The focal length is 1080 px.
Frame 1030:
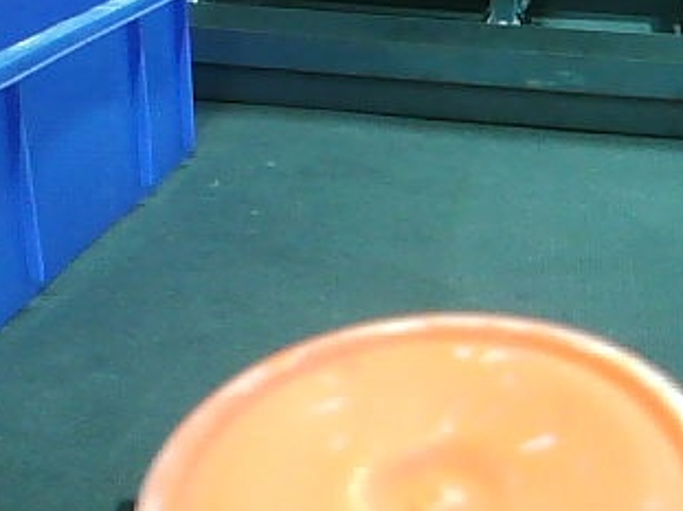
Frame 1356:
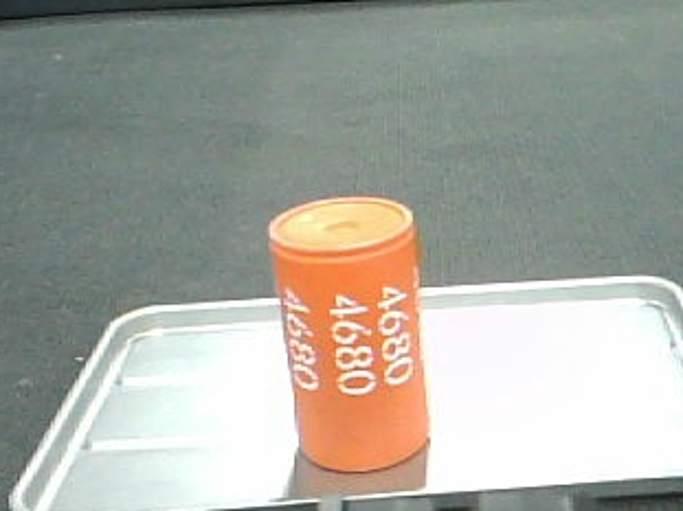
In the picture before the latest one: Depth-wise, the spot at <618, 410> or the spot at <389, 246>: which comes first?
The spot at <618, 410>

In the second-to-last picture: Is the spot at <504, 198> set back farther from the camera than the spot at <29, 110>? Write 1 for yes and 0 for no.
1

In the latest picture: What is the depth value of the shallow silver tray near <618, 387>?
38.8cm

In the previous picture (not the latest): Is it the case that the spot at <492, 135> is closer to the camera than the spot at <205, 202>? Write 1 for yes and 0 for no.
0

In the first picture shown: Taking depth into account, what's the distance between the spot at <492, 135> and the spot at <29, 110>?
50.5cm

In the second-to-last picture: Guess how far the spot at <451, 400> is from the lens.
9.5cm

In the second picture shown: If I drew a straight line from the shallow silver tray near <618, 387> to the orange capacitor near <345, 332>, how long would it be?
11.2cm

